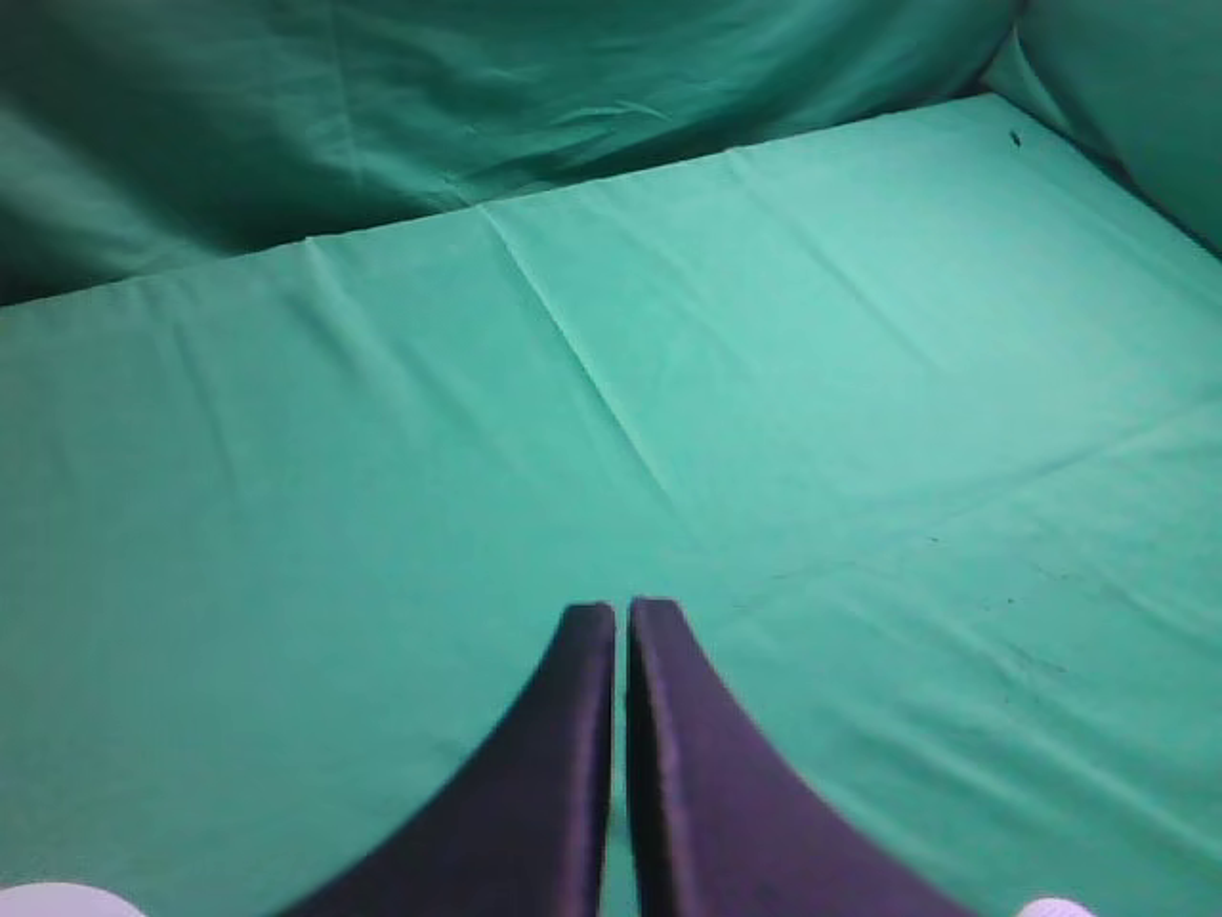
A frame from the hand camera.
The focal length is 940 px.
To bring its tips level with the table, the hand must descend 34 cm.
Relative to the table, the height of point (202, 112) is 9 cm.
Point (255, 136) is 7 cm above the table.
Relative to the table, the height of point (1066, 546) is 0 cm.
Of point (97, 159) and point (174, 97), point (97, 159) is lower.
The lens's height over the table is 45 cm.
